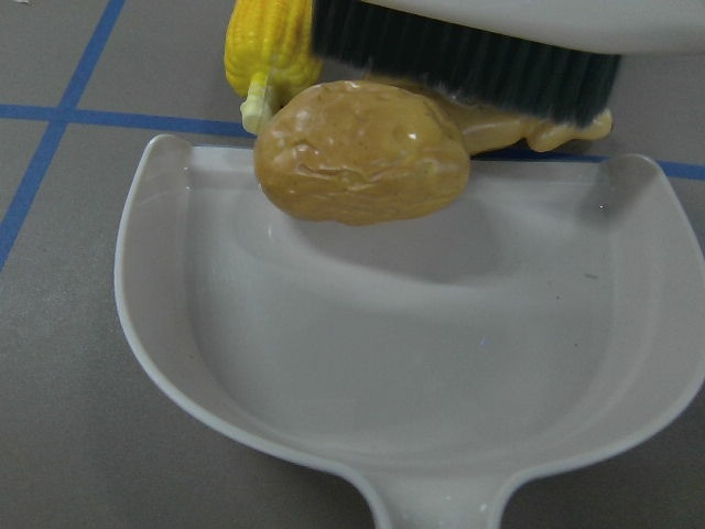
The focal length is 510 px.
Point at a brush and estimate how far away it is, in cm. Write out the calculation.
Position in the image: (546, 82)
Endpoints: (313, 31), (610, 93)
Size in the image = √((610 - 313)² + (93 - 31)²) = 303 px
Real size ≈ 11.2 cm
Depth = focal length × real size / size in the image = 510 × 11.2 / 303 = 18.9 cm
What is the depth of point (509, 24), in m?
0.160
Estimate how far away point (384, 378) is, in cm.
21.6
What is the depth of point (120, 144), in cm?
27.3
